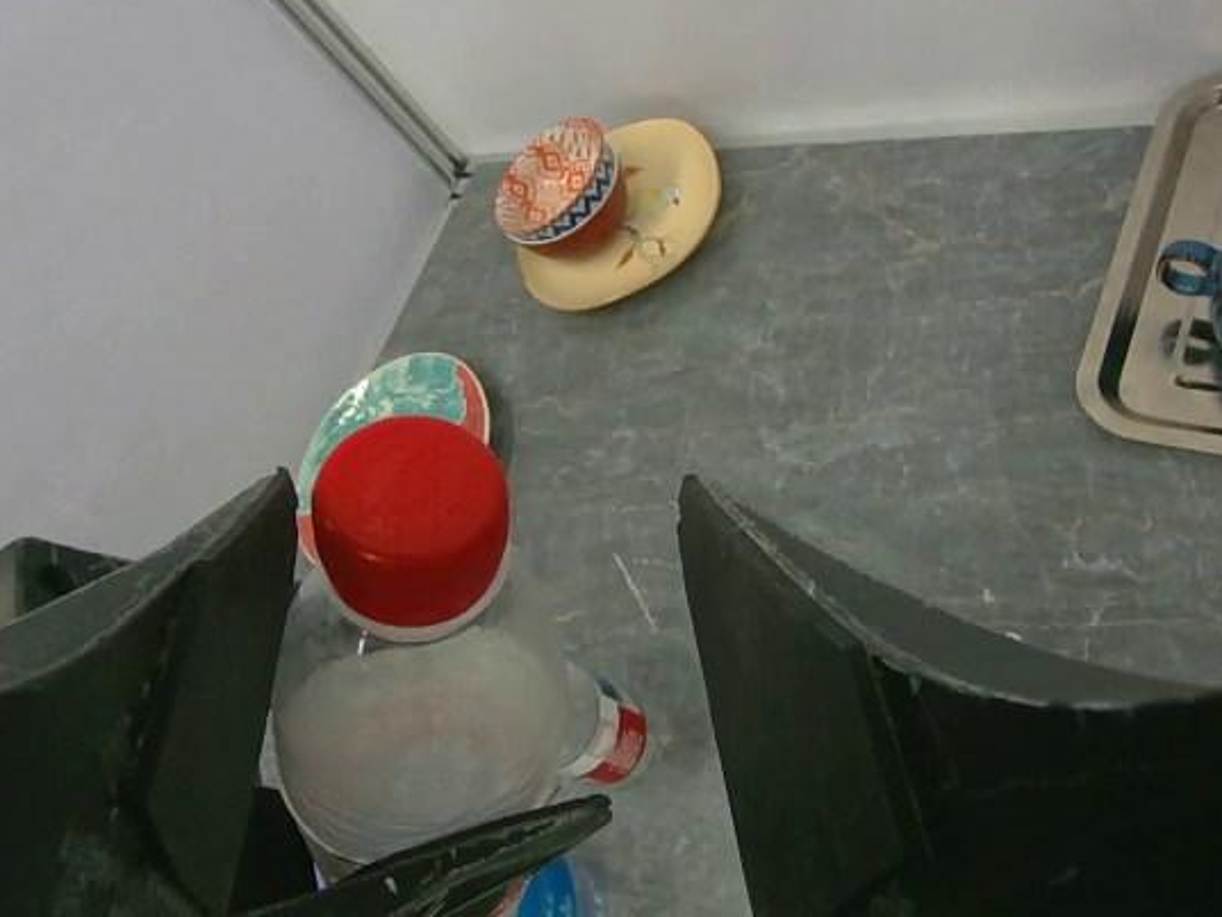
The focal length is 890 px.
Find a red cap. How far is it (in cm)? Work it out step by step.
Position in the image: (408, 497)
Edges: (410, 417), (410, 626)
Apparent size = 626 - 417 = 209 px
Real size ≈ 3.4 cm
Distance = focal length * real size / apparent size = 890 * 3.4 / 209 = 14.5 cm
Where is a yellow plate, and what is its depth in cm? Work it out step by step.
Position in the image: (672, 167)
Edges: (561, 309), (697, 132)
Apparent size = sqrt((697 - 561)^2 + (309 - 132)^2) = 223 px
Real size ≈ 19.2 cm
Distance = focal length * real size / apparent size = 890 * 19.2 / 223 = 76.6 cm
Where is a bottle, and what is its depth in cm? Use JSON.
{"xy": [435, 711], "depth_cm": 16.5}
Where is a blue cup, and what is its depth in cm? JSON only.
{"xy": [1193, 267], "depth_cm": 47.1}
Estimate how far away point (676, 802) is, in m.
0.53
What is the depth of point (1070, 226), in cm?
56.7
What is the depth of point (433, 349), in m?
0.86
